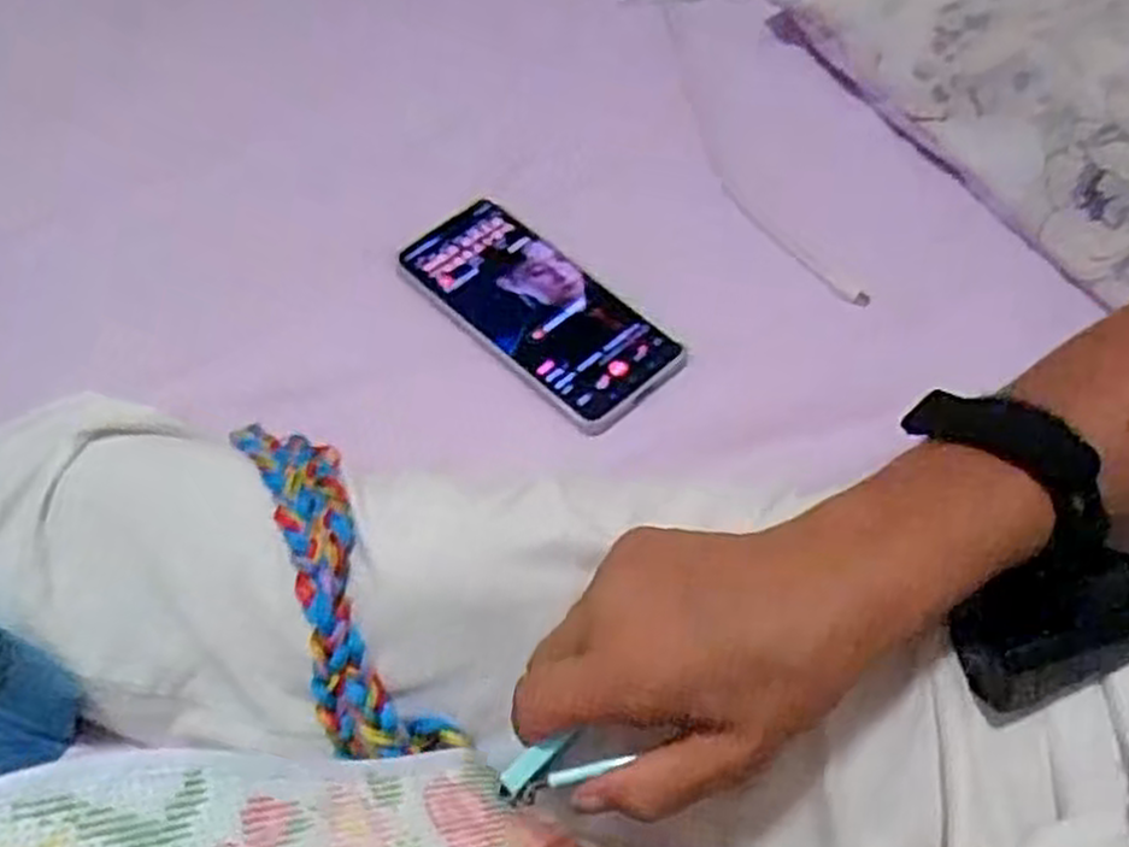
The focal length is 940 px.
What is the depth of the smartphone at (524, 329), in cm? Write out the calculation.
Edges: (440, 223), (644, 399)
Actual size across the line of sight ≈ 15.0 cm
Size in pixels = √((644 - 440)² + (399 - 223)²) = 269 px
Distance from the camera = focal length × actual size / size in pixels = 940 × 15.0 / 269 = 52.4 cm
